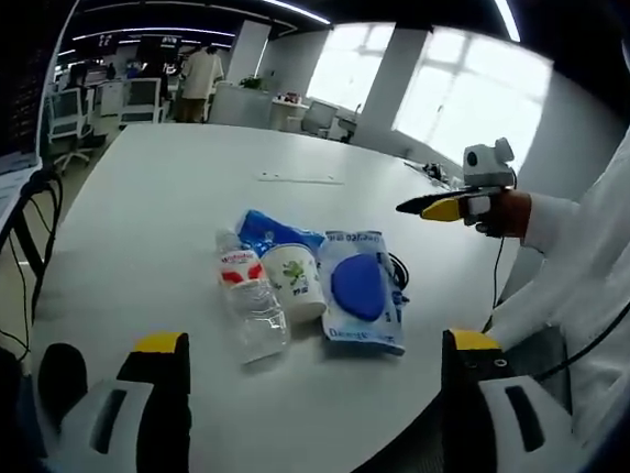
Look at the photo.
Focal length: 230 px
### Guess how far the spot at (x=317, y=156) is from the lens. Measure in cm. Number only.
89.6

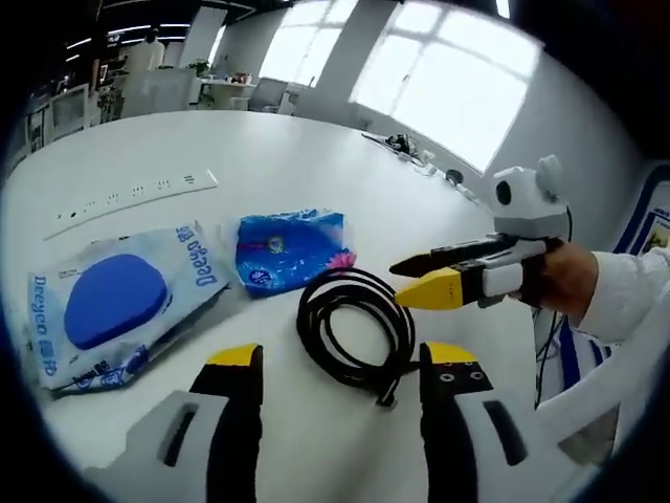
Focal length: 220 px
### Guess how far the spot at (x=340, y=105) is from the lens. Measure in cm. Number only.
226.6

